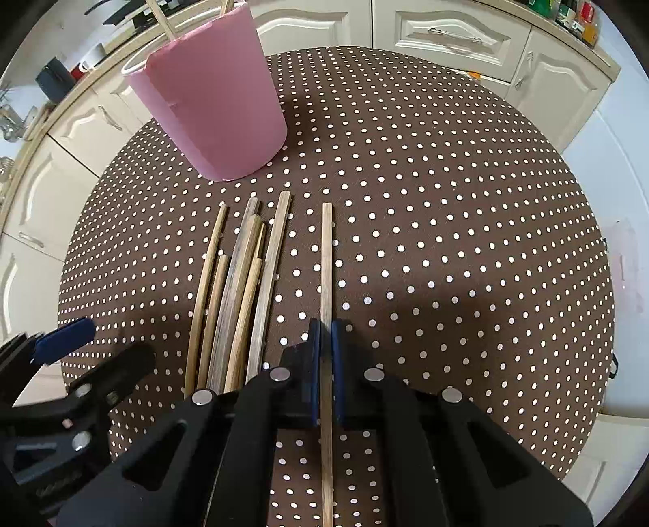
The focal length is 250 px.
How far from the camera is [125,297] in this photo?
0.135 meters

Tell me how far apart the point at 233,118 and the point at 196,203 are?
0.217ft

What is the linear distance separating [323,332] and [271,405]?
5.3cm

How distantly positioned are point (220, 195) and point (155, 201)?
0.063 metres

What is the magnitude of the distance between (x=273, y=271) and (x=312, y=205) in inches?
1.65

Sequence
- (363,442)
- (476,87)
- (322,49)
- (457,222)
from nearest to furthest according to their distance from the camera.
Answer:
(363,442)
(457,222)
(476,87)
(322,49)

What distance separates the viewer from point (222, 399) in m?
0.069

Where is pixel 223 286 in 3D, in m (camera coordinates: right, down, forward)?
(-0.054, 0.012, 0.128)

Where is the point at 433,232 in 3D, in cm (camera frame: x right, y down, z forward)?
(5.8, -1.7, 12.2)

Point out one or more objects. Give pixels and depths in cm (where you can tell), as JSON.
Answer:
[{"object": "pink cup", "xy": [214, 93]}, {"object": "single chopstick", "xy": [326, 264], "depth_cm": 12.1}, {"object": "round dotted table", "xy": [446, 202], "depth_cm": 12.6}]

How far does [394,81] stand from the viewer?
0.163m

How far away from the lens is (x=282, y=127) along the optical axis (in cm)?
14.1

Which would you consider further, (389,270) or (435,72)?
(435,72)

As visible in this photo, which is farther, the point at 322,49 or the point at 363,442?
the point at 322,49

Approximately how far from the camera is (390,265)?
119mm

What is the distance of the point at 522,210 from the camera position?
0.118m

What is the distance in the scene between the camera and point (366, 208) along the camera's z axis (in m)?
0.130

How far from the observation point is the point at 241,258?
12.4 centimetres
